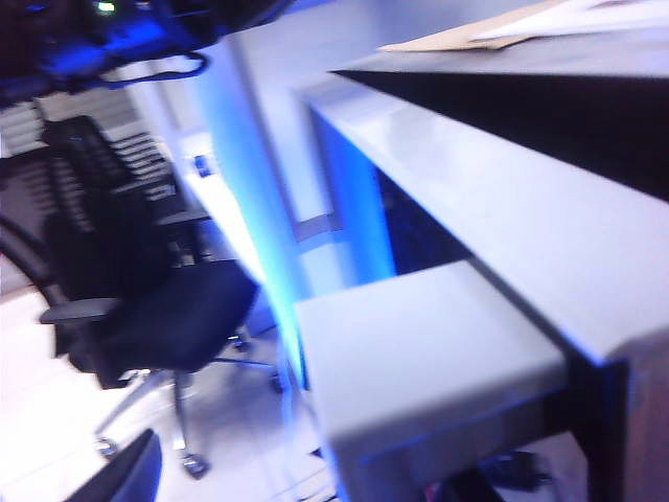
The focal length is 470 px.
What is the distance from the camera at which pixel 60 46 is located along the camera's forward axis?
0.903ft

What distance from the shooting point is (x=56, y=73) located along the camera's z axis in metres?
0.284

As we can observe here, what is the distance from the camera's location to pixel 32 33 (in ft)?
0.903

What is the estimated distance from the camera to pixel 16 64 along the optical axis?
0.277 m

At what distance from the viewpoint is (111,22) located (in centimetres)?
25.9

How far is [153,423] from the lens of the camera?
148.9 centimetres

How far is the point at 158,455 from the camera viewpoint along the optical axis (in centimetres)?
9.8

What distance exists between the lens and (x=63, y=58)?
10.94 inches
